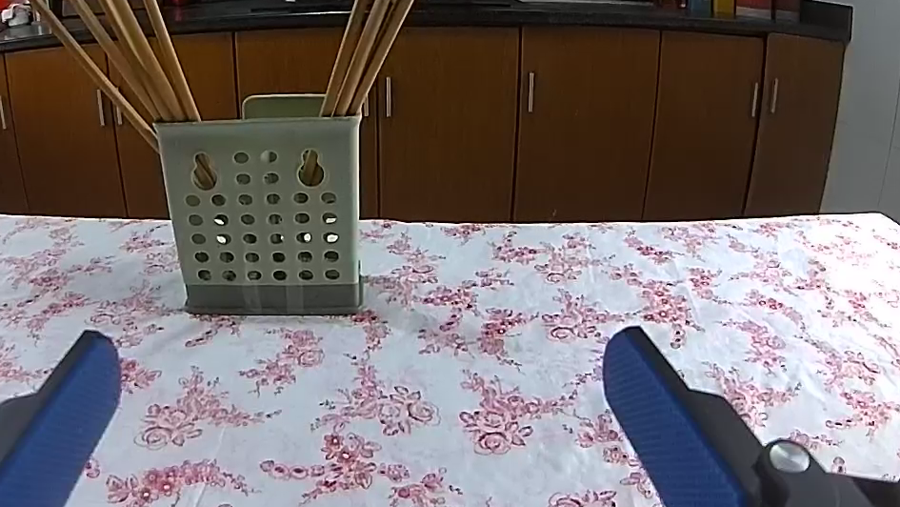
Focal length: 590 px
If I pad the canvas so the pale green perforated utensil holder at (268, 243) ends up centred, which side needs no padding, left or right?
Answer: right
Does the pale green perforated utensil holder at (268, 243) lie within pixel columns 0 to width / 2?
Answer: yes
